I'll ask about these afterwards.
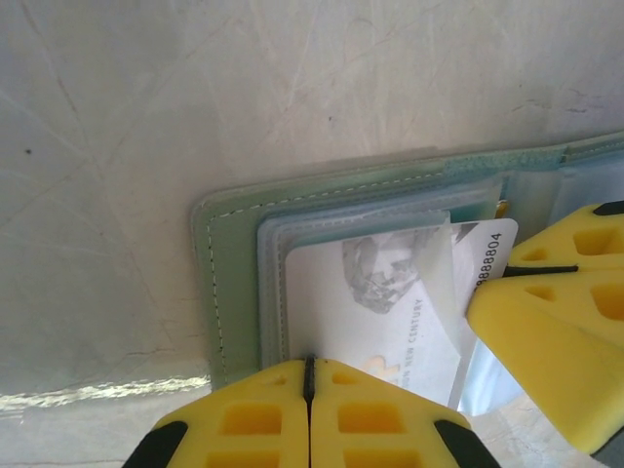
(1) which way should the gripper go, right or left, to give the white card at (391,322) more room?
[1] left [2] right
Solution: 1
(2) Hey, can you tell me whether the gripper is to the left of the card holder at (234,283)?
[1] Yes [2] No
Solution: 2
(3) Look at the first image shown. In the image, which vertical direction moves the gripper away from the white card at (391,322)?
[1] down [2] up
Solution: 1
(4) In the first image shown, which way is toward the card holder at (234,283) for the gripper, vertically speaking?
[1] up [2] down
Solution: 1
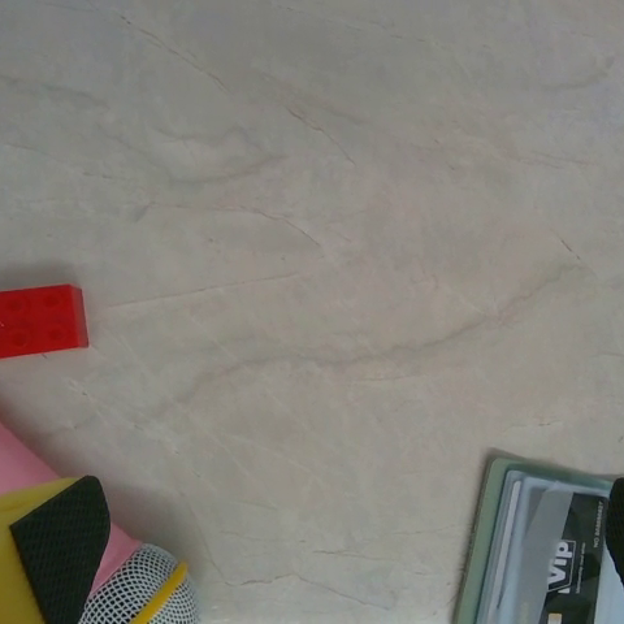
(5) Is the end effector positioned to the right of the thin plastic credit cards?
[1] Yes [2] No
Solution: 2
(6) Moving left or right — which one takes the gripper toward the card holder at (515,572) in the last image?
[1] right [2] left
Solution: 1
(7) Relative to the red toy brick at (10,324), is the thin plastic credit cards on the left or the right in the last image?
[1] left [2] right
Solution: 2
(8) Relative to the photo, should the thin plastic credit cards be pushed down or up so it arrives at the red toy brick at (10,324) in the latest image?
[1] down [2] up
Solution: 2
